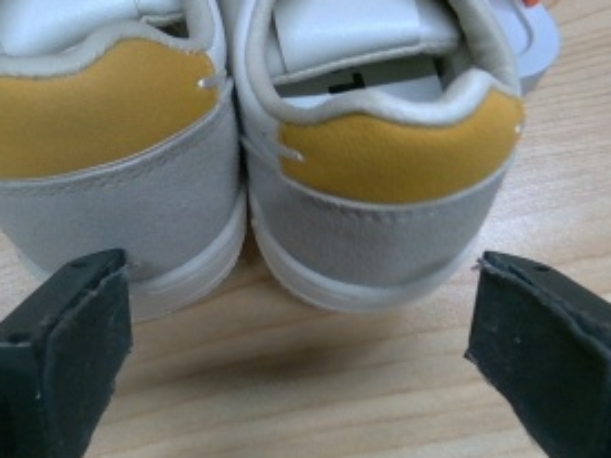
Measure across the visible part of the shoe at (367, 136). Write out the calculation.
True span ≈ 4.4 cm
Edge pixels: (247, 156), (521, 111)
Span in pixels = √((521 - 247)² + (156 - 111)²) = 278 px
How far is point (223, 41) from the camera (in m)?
0.08
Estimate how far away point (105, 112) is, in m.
0.07
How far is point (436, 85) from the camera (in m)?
0.09
